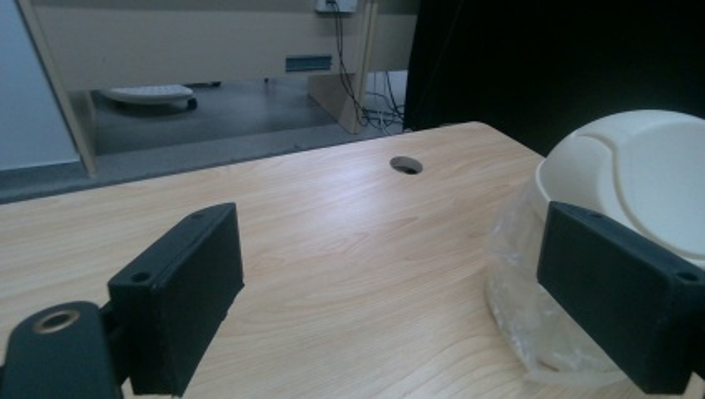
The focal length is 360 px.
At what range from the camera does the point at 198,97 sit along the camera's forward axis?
2.04 metres

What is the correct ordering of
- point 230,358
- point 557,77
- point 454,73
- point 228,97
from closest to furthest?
point 230,358
point 557,77
point 454,73
point 228,97

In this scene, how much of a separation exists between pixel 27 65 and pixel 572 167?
154.2 centimetres

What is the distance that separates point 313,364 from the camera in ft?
0.91

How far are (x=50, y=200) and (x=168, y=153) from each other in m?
1.27

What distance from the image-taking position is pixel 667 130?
21.4cm

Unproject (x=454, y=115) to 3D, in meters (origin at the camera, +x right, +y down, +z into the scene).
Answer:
(0.460, -0.381, 1.628)

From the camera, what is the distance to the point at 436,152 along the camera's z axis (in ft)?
1.90

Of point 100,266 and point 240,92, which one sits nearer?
point 100,266

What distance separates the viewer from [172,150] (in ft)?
5.16

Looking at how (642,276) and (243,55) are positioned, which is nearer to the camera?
(642,276)

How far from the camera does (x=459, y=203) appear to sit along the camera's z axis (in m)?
0.47

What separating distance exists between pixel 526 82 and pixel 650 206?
1.22 meters

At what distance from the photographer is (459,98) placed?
1583 millimetres

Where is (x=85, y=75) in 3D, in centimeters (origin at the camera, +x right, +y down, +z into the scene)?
(-91.0, -42.3, 121.8)

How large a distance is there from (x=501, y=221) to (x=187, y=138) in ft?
5.42

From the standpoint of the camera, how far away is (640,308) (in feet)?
0.22

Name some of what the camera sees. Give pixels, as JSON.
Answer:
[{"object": "clear plastic bag", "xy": [534, 325]}]
